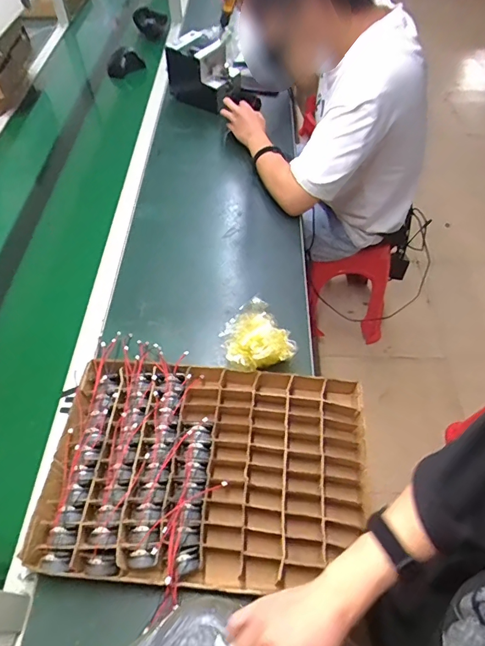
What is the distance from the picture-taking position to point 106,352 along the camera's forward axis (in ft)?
2.447

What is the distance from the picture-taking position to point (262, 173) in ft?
3.479

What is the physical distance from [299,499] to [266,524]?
0.197 ft

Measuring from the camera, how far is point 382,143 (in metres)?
1.012

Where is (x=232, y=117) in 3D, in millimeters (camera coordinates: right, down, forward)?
(-26, -552, 1167)

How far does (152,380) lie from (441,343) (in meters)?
1.229

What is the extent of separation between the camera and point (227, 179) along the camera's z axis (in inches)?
44.18

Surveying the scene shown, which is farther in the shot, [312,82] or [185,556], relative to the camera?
[312,82]

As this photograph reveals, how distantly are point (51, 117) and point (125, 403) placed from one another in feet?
4.529

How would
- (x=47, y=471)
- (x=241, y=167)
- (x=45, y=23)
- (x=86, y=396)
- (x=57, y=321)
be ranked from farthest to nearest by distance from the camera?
(x=45, y=23) → (x=241, y=167) → (x=57, y=321) → (x=86, y=396) → (x=47, y=471)

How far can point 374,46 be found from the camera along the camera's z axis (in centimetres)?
94.2

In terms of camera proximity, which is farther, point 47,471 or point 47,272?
point 47,272

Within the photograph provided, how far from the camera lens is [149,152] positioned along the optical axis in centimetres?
120.9

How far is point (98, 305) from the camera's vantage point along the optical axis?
880 millimetres

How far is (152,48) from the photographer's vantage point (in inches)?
67.16

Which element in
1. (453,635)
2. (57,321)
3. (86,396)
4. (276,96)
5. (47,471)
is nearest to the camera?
(453,635)

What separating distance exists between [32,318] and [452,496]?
841mm

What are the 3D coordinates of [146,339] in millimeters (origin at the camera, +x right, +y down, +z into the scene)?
(-184, 31, 832)

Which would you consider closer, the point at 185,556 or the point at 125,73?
the point at 185,556

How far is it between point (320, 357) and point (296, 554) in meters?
1.085

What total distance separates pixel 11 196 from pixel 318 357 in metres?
1.174

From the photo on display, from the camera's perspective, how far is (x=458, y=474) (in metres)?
0.408

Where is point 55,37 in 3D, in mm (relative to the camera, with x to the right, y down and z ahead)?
(-741, -1137, 1725)
